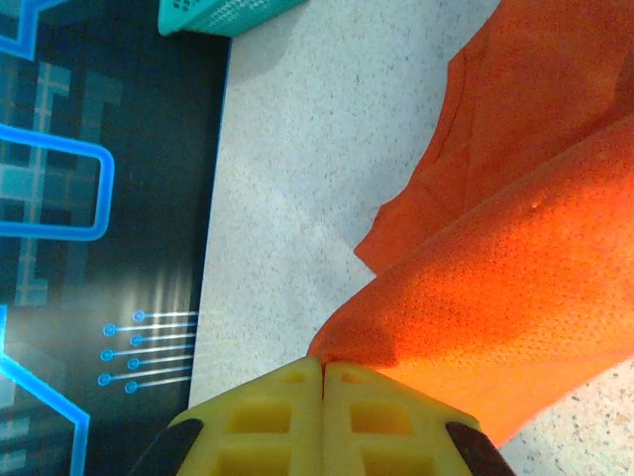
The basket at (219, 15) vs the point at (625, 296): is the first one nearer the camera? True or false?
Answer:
false
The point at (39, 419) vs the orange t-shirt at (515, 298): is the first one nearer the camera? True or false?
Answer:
false
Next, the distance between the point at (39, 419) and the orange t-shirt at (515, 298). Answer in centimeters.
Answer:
The point at (39, 419) and the orange t-shirt at (515, 298) sit about 62.7 centimeters from each other.
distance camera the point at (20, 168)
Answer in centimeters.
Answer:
Seen from the camera, the point at (20, 168) lies at a depth of 47.0 centimeters.
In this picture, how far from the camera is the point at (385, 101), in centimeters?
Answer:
Looking through the camera, the point at (385, 101) is about 37.8 centimeters away.
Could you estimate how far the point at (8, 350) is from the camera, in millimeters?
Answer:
From the lens, the point at (8, 350) is about 480 millimeters away.
